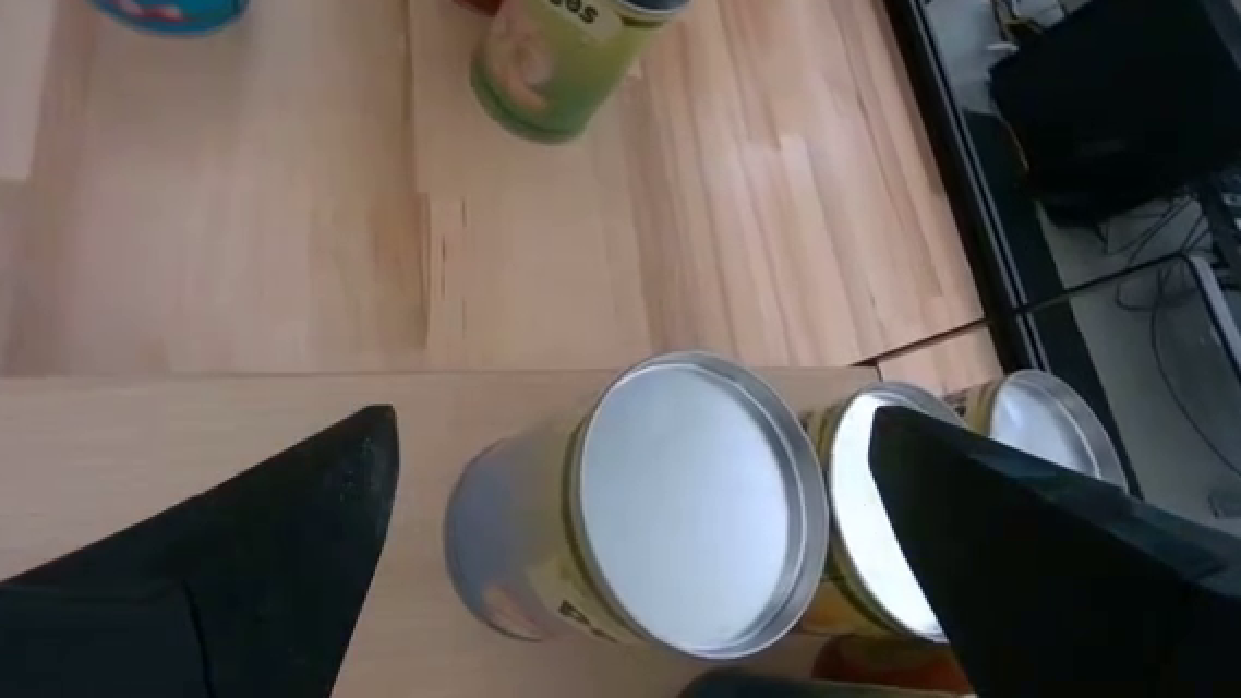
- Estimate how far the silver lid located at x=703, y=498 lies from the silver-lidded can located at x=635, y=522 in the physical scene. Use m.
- 0.020 meters
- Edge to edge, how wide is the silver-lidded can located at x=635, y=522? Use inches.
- 2.5 inches
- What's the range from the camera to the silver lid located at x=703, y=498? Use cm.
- 16.3 centimeters
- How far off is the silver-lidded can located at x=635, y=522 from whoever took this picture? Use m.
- 0.153 meters
